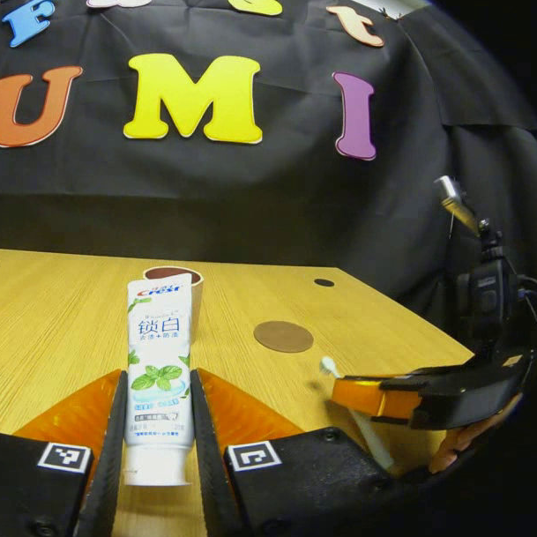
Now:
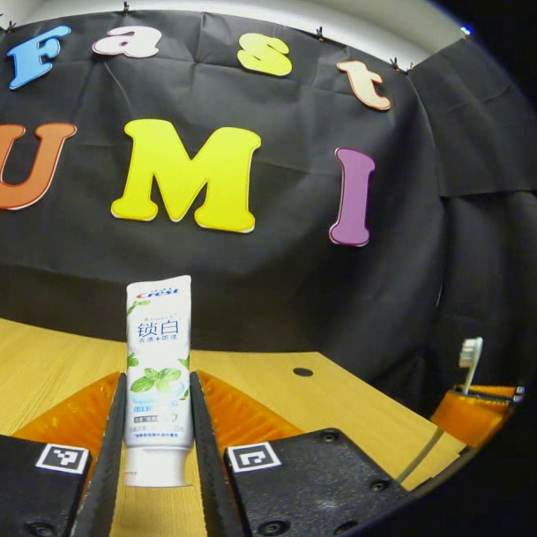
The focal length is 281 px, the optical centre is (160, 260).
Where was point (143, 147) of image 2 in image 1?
[148, 77]
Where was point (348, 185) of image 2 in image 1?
[349, 104]
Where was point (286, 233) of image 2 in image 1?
[293, 144]
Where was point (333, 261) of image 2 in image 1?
[343, 172]
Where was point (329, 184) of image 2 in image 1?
[330, 103]
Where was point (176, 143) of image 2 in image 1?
[179, 71]
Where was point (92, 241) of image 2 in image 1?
[107, 162]
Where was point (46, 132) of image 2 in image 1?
[53, 76]
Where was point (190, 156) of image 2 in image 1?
[194, 81]
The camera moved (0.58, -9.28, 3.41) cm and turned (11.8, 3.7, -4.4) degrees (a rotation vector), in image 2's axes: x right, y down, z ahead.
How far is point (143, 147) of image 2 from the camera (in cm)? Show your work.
In image 1: (148, 77)
Lens distortion: too large to triangulate
Depth ~ 64.1 cm
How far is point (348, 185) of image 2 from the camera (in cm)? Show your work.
In image 1: (349, 104)
Lens distortion: too large to triangulate
Depth ~ 61.9 cm
